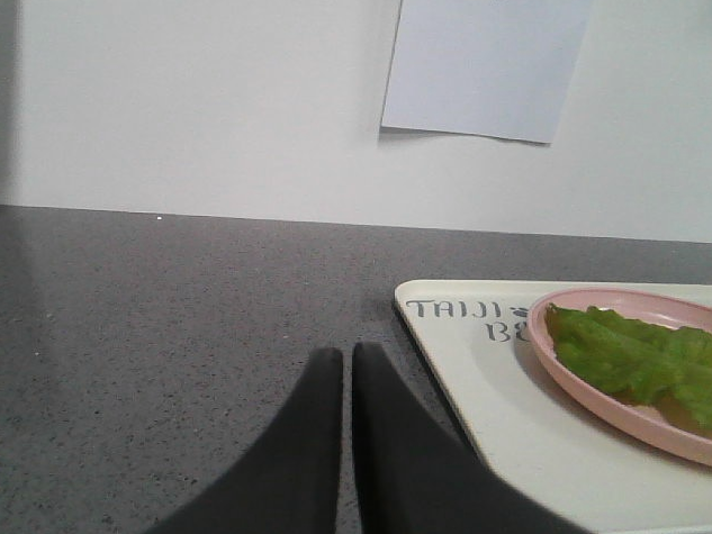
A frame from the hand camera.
Prompt: In this picture, how far from the camera is the leaf @ (x=637, y=355)? Roughly is fine.
Response: 0.36 m

Prompt: What's the length of the vector from the leaf @ (x=637, y=355) to the point at (x=296, y=94)? Roughly is fine.
Response: 0.41 m

Prompt: The point at (x=167, y=505) or the point at (x=406, y=345): which one is farther away from the camera?
Response: The point at (x=406, y=345)

Prompt: How far into the scene is the point at (x=24, y=515), counting from the camera? Roughly is fine.
Response: 0.23 m

Prompt: How far into the scene is the point at (x=510, y=316), counting from the camera? Roughly is fine.
Response: 0.44 m

Prompt: In this picture, how far from the camera is the point at (x=66, y=495)? Roughly is fine.
Response: 0.24 m

Prompt: what depth is the point at (x=296, y=94) at
Roughly is fine.
Response: 0.59 m

